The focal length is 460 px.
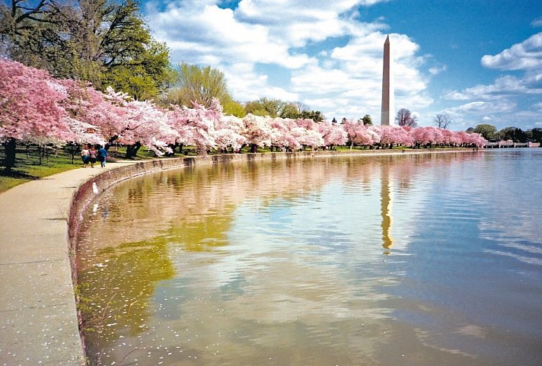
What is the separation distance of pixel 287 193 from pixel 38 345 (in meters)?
18.6

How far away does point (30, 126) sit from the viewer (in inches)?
818

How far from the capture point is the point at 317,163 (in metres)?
52.4

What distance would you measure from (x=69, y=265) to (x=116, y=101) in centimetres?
3711

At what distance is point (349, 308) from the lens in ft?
23.4

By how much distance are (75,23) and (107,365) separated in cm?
2480

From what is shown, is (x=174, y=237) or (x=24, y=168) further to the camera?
(x=24, y=168)

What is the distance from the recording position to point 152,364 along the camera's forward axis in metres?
5.36

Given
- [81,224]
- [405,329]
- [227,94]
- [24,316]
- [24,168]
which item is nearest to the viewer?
[24,316]

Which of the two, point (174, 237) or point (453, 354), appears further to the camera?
point (174, 237)

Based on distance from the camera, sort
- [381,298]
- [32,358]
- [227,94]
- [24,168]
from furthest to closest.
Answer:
[227,94] > [24,168] > [381,298] > [32,358]

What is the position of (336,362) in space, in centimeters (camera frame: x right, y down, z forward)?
(77, 212, 544)

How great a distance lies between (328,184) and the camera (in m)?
27.4

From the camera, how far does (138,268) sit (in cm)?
934

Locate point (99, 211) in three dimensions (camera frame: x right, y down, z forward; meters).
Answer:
(-6.40, 1.05, 17.14)

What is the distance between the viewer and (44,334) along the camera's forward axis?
4.58m

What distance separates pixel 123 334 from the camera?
6.20 meters

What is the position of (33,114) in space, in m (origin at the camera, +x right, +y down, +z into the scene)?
(-10.75, -3.10, 20.78)

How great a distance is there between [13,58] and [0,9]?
3.28 metres

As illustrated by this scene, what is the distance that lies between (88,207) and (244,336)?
13.8 metres

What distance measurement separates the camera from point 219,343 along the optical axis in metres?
5.91

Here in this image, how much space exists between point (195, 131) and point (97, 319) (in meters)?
49.2

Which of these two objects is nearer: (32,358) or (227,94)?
(32,358)
